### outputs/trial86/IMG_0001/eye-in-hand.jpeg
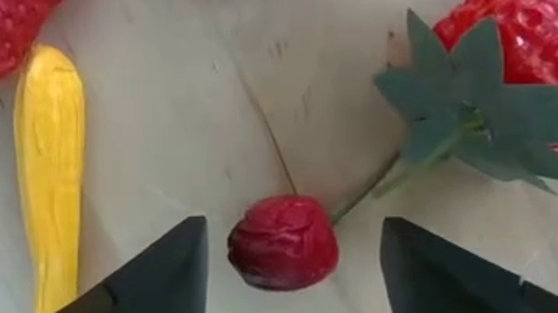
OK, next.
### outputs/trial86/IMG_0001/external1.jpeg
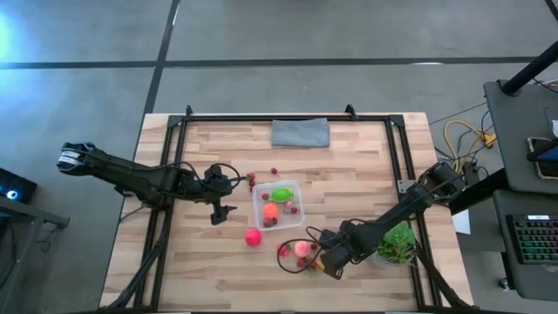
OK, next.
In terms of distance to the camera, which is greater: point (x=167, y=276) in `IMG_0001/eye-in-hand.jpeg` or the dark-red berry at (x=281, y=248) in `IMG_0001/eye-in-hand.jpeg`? dark-red berry at (x=281, y=248) in `IMG_0001/eye-in-hand.jpeg`
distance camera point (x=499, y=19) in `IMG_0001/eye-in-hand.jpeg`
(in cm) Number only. 8.2
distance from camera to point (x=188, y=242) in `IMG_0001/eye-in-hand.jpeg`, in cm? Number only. 9.0
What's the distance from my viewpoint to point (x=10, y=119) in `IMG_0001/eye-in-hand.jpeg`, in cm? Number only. 11.5
